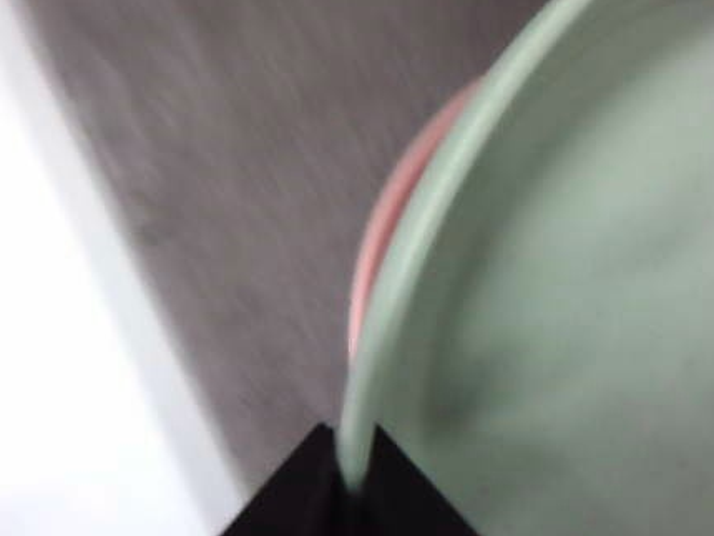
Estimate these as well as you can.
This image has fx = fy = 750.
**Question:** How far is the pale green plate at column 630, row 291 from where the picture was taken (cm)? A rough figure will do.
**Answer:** It's roughly 16 centimeters from the lens.

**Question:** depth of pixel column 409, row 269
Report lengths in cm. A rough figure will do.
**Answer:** Somewhere near 10 centimeters.

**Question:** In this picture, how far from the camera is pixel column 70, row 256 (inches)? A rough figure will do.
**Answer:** 10 inches.

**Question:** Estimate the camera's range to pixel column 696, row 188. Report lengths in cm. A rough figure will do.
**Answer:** Roughly 16 centimeters from the viewpoint.

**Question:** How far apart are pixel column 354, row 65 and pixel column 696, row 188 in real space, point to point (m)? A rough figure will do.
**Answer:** Around 0.14 meters.

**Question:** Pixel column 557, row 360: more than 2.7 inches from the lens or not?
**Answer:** Yes.

